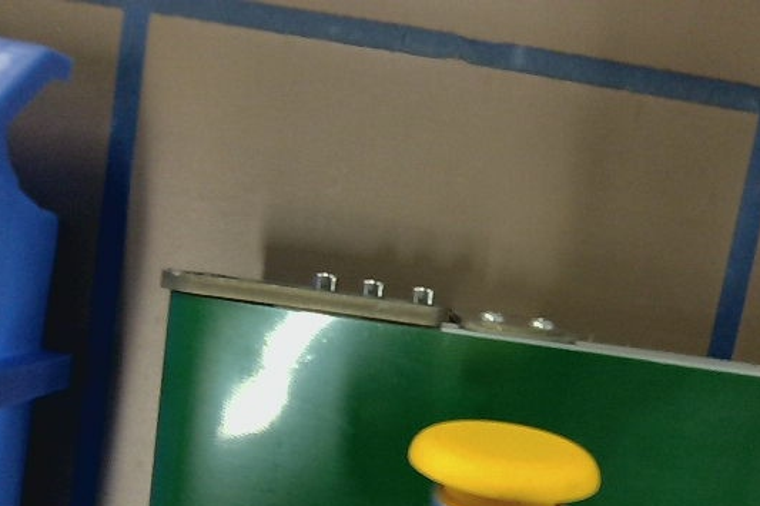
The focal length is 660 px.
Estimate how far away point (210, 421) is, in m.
0.192
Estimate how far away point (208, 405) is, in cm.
19.2
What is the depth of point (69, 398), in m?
0.261
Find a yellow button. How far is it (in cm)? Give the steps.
Location: (501, 471)
Endpoints: (410, 452), (596, 490)
Apparent size = √((596 - 410)² + (490 - 452)²) = 190 px
Physical size ≈ 4.2 cm
Depth = focal length × physical size / apparent size = 660 × 4.2 / 190 = 14.6 cm
